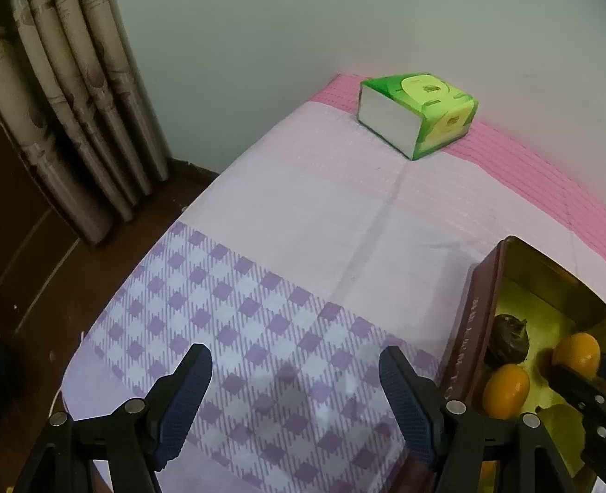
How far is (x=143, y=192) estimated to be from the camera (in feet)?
3.000

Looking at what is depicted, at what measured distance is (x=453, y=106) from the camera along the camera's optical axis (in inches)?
10.58

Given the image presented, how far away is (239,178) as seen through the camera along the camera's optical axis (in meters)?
0.276

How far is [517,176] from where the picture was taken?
0.299 metres

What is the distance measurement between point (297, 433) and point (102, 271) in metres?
0.960

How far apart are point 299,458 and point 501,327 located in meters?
0.171

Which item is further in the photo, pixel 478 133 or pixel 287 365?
pixel 478 133

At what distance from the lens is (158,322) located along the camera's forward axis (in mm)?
193

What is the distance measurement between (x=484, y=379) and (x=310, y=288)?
0.156 metres

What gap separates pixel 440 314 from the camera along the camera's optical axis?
19.7cm

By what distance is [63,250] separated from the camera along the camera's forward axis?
82.7 centimetres

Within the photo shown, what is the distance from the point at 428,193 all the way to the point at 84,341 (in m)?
0.352

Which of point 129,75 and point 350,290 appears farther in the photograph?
point 129,75

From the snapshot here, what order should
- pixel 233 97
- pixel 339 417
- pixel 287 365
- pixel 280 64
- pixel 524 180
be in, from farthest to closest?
1. pixel 233 97
2. pixel 280 64
3. pixel 524 180
4. pixel 287 365
5. pixel 339 417

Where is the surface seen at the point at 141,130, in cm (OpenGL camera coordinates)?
(-52.6, 39.7, -78.0)

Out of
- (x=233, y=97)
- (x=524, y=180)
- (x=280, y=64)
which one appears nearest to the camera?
(x=524, y=180)

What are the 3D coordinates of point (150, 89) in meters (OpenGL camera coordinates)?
(-0.473, 0.512, -0.710)

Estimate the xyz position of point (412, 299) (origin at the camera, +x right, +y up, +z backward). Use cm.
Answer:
(8.4, -3.9, -20.3)

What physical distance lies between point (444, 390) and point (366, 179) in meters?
0.202

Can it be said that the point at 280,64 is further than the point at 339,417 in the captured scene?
Yes

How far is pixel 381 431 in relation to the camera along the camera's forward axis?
0.152 meters

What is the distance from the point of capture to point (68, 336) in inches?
27.02

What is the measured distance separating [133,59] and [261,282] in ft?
2.862
